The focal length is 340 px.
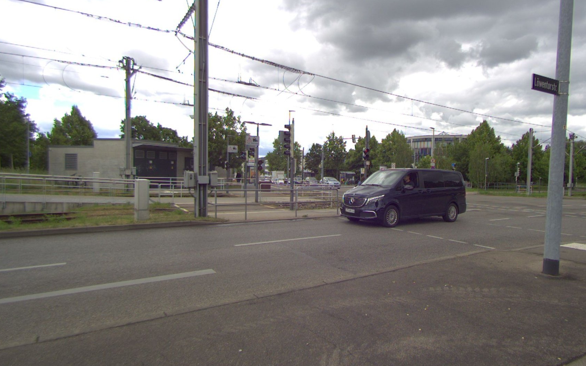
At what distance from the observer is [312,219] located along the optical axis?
1120 cm

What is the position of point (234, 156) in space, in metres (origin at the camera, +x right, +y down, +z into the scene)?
(-5.57, -2.46, 32.86)

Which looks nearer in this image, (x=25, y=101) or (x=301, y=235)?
(x=301, y=235)

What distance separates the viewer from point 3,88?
26.2 metres

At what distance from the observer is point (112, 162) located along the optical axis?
27.7 m

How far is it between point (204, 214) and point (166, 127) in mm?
52087

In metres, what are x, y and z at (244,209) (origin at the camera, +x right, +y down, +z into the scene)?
(-1.97, 1.05, 14.21)

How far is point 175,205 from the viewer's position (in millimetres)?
15406

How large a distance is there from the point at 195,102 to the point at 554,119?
9.54m

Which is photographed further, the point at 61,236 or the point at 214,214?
the point at 214,214

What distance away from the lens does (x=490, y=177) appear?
176 feet

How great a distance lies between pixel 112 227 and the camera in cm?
917

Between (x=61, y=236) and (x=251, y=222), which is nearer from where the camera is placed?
(x=61, y=236)

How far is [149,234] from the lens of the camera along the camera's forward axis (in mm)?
8380

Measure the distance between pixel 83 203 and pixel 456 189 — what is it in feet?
49.4

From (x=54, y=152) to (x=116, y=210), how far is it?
70.6 feet

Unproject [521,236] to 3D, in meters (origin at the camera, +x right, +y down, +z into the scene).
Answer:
(5.92, 1.34, 8.54)

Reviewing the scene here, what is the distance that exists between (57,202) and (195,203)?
703 centimetres

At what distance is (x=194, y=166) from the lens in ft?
37.1

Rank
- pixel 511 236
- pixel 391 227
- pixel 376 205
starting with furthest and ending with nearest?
pixel 376 205
pixel 391 227
pixel 511 236

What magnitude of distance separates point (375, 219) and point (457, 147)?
61.2m

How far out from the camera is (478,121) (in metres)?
65.7

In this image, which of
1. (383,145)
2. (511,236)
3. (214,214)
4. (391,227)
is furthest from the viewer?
(383,145)
